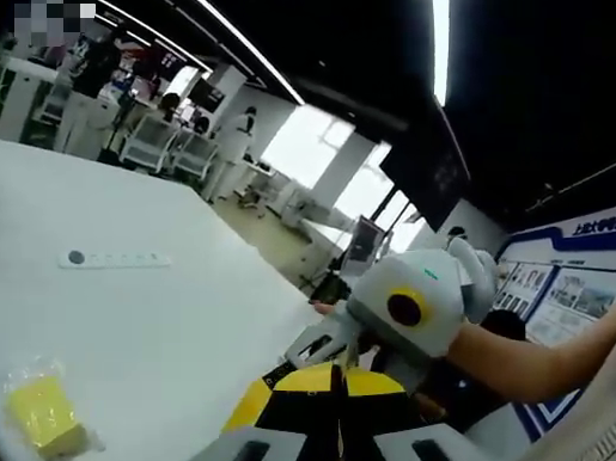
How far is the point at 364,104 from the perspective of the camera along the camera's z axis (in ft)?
13.401

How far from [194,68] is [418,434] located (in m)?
7.243

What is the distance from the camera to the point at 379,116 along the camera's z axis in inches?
159.86

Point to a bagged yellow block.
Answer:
(43,413)

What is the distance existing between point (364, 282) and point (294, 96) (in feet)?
19.565

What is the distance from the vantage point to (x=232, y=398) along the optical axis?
0.335 metres

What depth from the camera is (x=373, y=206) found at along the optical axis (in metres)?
4.958

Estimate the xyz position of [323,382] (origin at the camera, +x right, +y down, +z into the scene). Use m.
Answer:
(0.004, 0.057, 0.082)

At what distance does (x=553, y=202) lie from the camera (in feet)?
6.933

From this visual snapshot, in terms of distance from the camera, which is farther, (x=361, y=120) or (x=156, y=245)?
(x=361, y=120)

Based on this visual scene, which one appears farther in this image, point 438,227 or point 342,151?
point 342,151

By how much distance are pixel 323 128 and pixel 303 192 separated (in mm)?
1611

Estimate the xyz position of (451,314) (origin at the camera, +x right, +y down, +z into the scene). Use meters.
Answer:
(0.079, 0.046, 0.119)

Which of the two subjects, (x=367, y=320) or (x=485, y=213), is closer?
(x=367, y=320)

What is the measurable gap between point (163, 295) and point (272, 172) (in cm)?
484.1

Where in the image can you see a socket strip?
[114, 258]

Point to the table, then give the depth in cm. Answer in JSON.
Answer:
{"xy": [166, 319], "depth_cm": 40.7}

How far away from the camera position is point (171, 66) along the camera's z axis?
2.404 meters

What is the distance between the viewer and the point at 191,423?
0.248 meters

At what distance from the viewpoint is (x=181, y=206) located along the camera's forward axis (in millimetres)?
928
